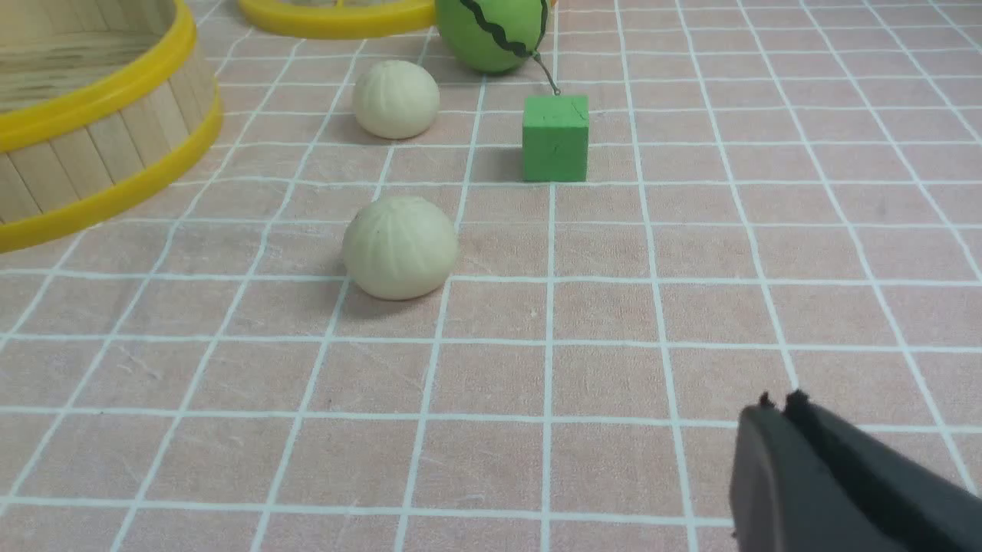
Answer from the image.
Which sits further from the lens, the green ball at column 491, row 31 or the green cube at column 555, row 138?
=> The green ball
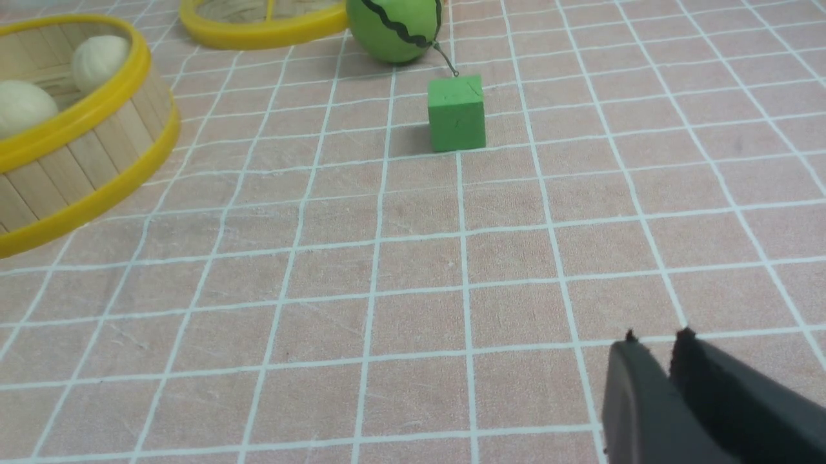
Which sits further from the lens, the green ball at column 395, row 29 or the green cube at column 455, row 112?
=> The green ball
